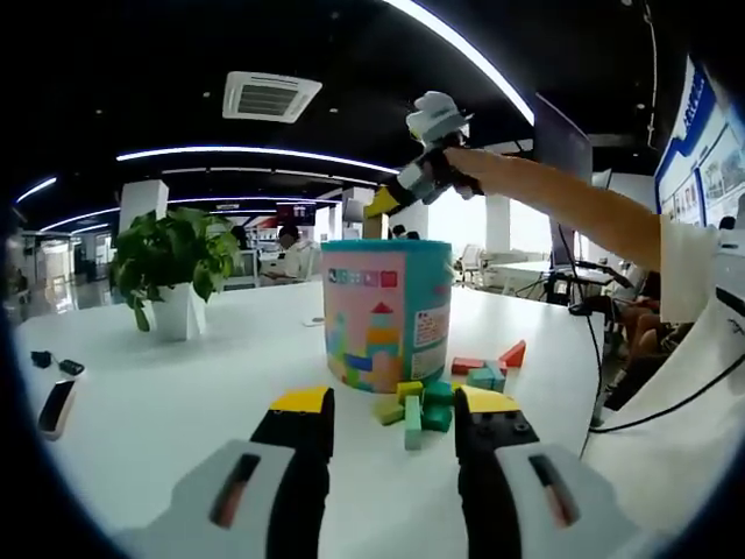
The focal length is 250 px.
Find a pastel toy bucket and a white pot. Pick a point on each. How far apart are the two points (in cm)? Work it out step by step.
Pastel toy bucket: at (387, 288), depth ≈ 28.8 cm
White pot: at (179, 315), depth ≈ 39.2 cm
Difference across the image ≈ 46.0 cm
Depth difference = 39.2 − 28.8 = 10.4 cm
Distance = √(difference across the image² + depth difference²) = √(46.0² + 10.4²) = 47.2 cm
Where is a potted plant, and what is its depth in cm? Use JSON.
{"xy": [184, 267], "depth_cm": 36.5}
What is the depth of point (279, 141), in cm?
352.2
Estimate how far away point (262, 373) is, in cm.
34.0
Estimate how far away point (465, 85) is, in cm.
216.2
